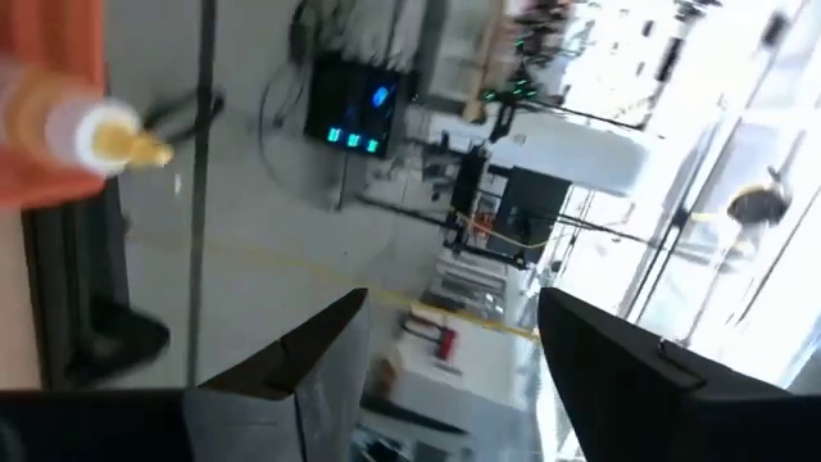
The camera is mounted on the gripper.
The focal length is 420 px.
In the wrist image, what vertical offset does the orange tray at pixel x=49, y=27 have from the end effector's pointing axis? Tell me briefly.
Nudge it 7.7 centimeters up.
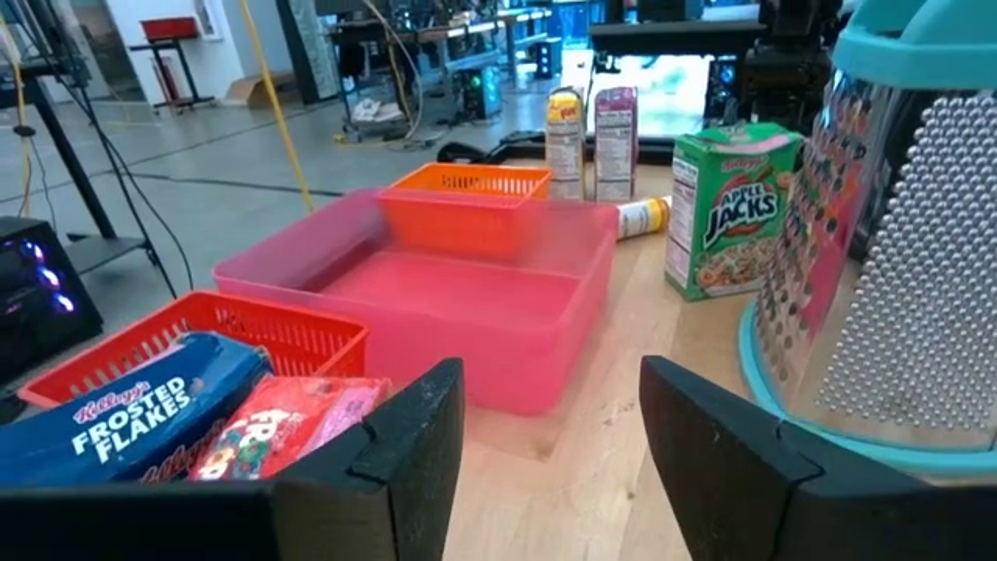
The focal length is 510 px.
In the wrist image, what vertical offset does the green carton at pixel x=732, y=165 have from the end effector's pointing axis? Tell me briefly.
Nudge it 1.6 centimeters up.
